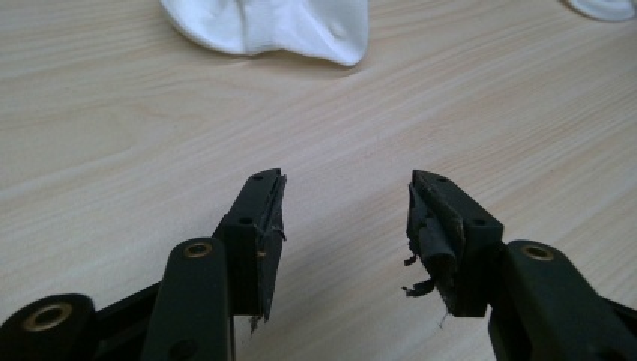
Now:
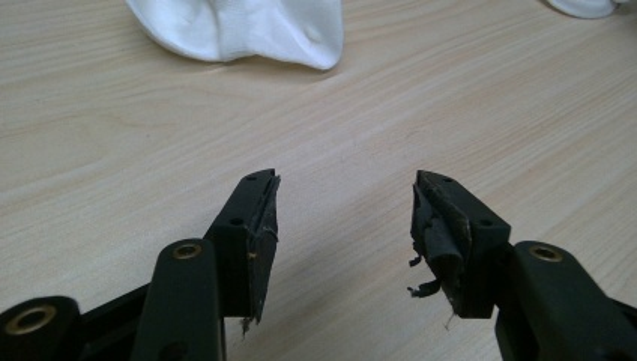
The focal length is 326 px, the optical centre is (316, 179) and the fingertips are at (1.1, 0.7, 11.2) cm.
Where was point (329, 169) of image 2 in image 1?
[354, 164]
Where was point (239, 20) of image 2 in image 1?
[265, 14]
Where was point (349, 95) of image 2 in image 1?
[373, 92]
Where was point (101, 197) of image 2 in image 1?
[131, 186]
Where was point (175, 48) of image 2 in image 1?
[201, 41]
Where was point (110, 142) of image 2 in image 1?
[139, 131]
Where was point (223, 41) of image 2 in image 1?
[248, 34]
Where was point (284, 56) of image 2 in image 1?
[310, 51]
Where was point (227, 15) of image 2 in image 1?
[253, 9]
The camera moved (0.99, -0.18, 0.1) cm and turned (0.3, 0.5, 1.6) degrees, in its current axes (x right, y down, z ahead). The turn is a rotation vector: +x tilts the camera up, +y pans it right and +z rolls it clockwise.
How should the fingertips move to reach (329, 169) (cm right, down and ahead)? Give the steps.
In image 1: (354, 164)
Lens distortion: small
Without the rotation = (354, 164) rotated by (-0.3, -0.5, -1.6) degrees = (351, 165)
Shift in x = 351 - 329 = 22 px
Pixels from centre = 351 - 316 = 35 px
Depth = (focal length · move right - pixels from centre · move ahead) / shift = (326 · 0.99 - 35 · 0.1) / 22 = (322.74 - 3.5) / 22 = 319.24 / 22 = 14.5 cm
Right of the camera = (x - centre x) · depth / focal length = (329 - 316) · 14.5 / 326 = 0.6 cm
Down from the camera = (y - centre y) · depth / focal length = (169 - 179) · 14.5 / 326 = -0.4 cm
Offset = (right, down, depth) - fingertips = (0.6, -0.4, 14.5) - (1.1, 0.7, 11.2) = (-0.5, -1.1, 3.3) cm
Is that point where the fingertips would close? no
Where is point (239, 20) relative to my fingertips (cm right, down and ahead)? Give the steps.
In image 1: (265, 14)
Lens distortion: small
Without the rotation = (265, 14) rotated by (-0.3, -0.5, -1.6) degrees = (258, 17)
Shift in x = 258 - 239 = 19 px
Pixels from centre = 258 - 316 = -58 px
Depth = (focal length · move right - pixels from centre · move ahead) / shift = (326 · 0.99 - (-58) · 0.1) / 19 = (322.74 - (-5.8)) / 19 = 328.54 / 19 = 17.3 cm
Right of the camera = (x - centre x) · depth / focal length = (239 - 316) · 17.3 / 326 = -4.1 cm
Down from the camera = (y - centre y) · depth / focal length = (20 - 179) · 17.3 / 326 = -8.4 cm
Offset = (right, down, depth) - fingertips = (-4.1, -8.4, 17.3) - (1.1, 0.7, 11.2) = (-5.2, -9.1, 6.1) cm
Is that point where the fingertips would close? no
